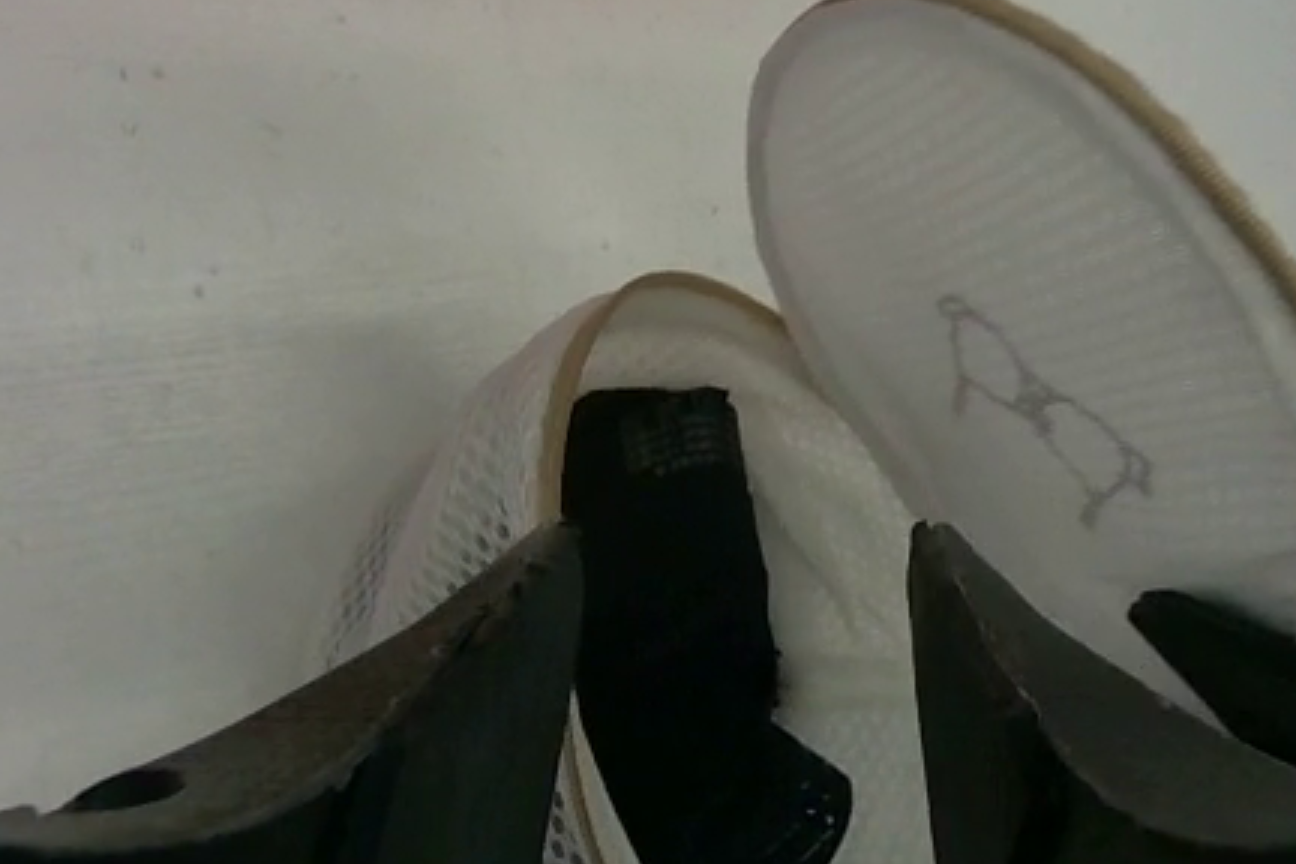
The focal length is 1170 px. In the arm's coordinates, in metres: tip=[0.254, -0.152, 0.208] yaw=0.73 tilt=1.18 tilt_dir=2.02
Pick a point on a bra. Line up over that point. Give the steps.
Bra: pixel (688, 631)
Where the gripper would land: (361, 587)
Offset right in the picture ≈ 0.047 m
Offset up in the picture ≈ -0.011 m
Picture right, in the arm's axes = (cos(yaw), sin(yaw)) = (cos(0.73), sin(0.73)) = (0.745, 0.667)
Picture up, in the arm's axes = (-sin(yaw), cos(yaw)) = (-0.667, 0.745)
Move = offset right × picture right + offset up × picture up = 0.047 × (0.745, 0.667) + (-0.011) × (-0.667, 0.745) = (0.042, 0.023) m
Goal = tip + move = (0.254, -0.152) + (0.042, 0.023) = (0.296, -0.129) m
Length of the move = √(0.042² + 0.023²) = 0.048 m
Lined up before moving (within 0.02 m)? 0.048 ≥ 0.02, so no
